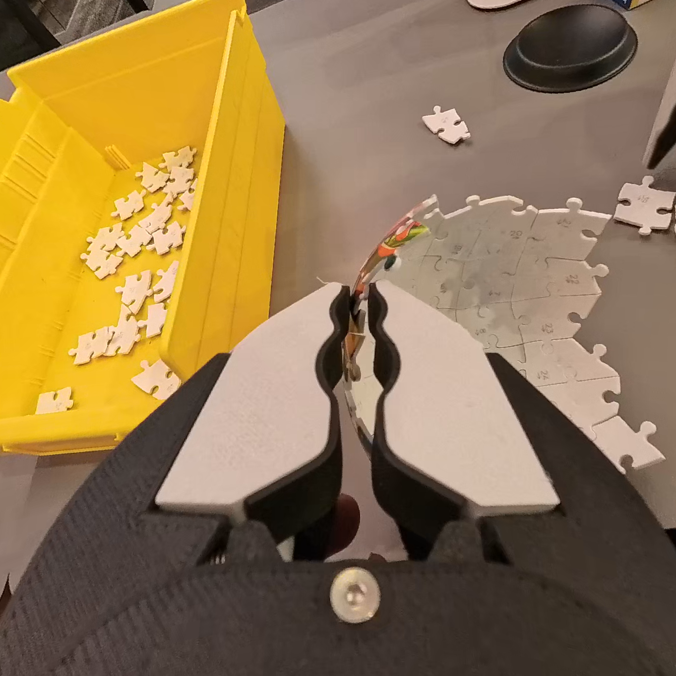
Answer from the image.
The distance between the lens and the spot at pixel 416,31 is 35.2 centimeters.
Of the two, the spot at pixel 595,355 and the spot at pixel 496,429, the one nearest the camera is the spot at pixel 496,429.
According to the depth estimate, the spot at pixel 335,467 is 7.4 centimeters from the camera.
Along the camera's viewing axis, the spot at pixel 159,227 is 34.3 centimeters out.
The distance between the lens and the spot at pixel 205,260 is 19.1 centimeters.
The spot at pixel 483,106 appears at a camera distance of 29.1 centimeters.
